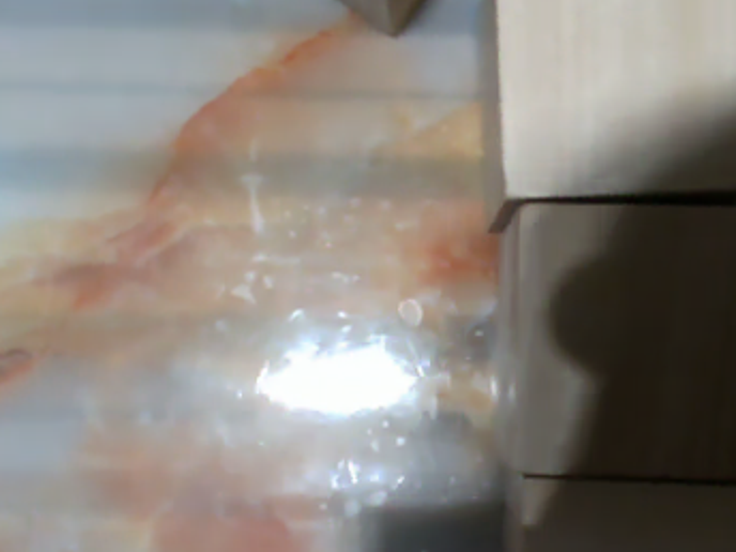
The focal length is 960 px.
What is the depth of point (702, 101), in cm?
21.4
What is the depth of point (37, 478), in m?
0.269
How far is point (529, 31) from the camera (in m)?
0.214
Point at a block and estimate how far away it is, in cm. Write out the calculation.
Location: (640, 283)
Opposite edges: (635, 475), (641, 206)
Apparent size = √((641 − 635)² + (475 − 206)²) = 269 px
Real size ≈ 5.9 cm
Depth = focal length × real size / apparent size = 960 × 5.9 / 269 = 21.1 cm
